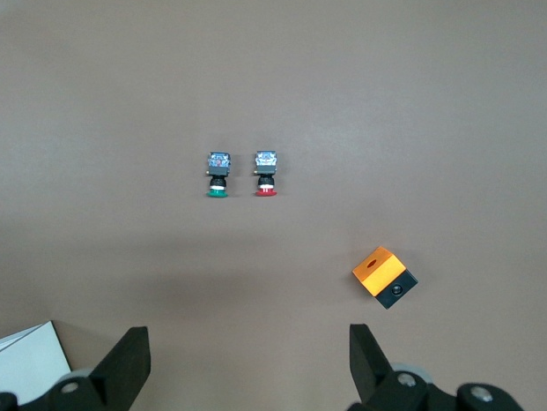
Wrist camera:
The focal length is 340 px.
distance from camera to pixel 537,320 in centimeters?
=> approx. 64.5 cm
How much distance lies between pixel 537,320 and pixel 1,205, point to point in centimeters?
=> approx. 104.4 cm
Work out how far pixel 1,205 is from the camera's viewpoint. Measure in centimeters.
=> approx. 63.9 cm
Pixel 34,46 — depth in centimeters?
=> approx. 61.5 cm
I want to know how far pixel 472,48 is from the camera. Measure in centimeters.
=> approx. 60.4 cm
